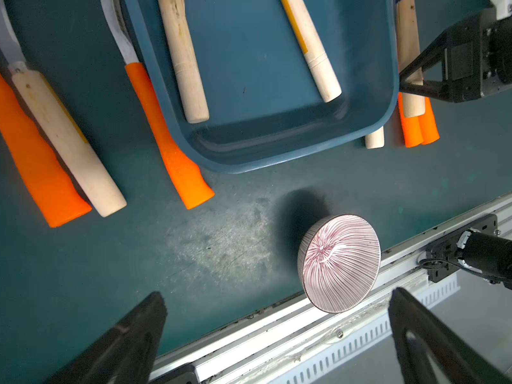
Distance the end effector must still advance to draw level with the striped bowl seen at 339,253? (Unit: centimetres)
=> 16.7 centimetres
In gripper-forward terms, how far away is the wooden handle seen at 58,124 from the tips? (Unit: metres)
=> 0.122 metres
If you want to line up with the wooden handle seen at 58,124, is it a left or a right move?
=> left
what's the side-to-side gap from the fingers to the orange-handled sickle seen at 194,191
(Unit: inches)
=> 3.1 inches to the left
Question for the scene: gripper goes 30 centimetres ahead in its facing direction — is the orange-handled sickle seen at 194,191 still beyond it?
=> no
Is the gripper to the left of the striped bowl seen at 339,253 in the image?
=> yes
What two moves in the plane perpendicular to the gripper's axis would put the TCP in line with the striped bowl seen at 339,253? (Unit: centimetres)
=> 9.8 centimetres to the right, 12.6 centimetres down
